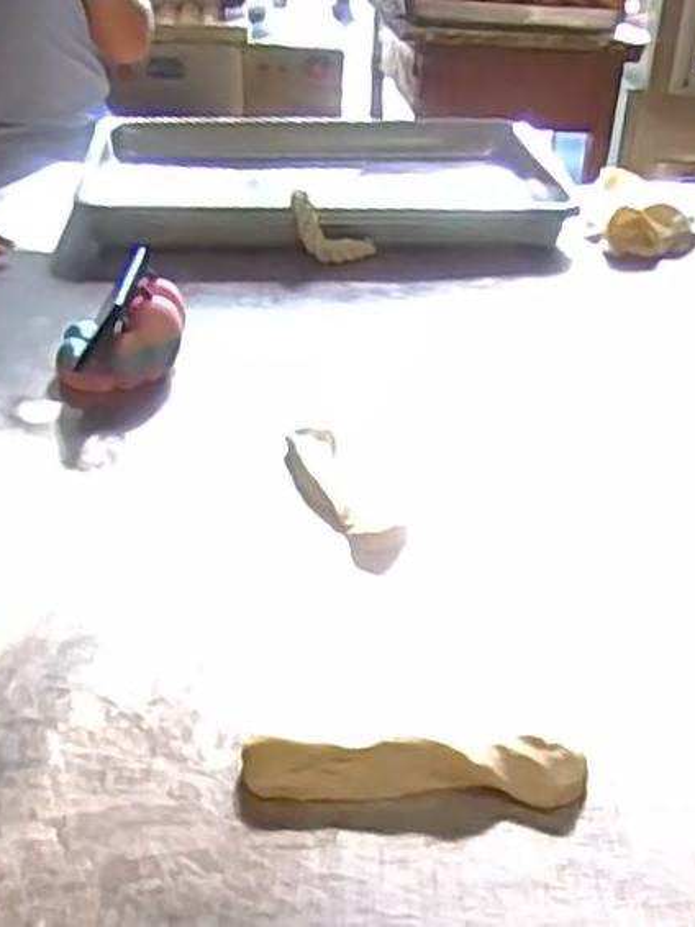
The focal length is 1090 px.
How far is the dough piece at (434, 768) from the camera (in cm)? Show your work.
Edge pixels: (241, 762), (589, 775)
Actual span ~ 17.8 cm
Apparent span = sqrt((589 - 241)**2 + (775 - 762)**2) = 348 px
Depth = focal length * actual span / apparent span = 1090 * 17.8 / 348 = 55.8 cm
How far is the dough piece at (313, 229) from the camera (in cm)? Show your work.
Edge pixels: (291, 193), (375, 255)
Actual span ~ 10.9 cm
Apparent span = sqrt((375 - 291)**2 + (255 - 193)**2) = 104 px
Depth = focal length * actual span / apparent span = 1090 * 10.9 / 104 = 114.2 cm
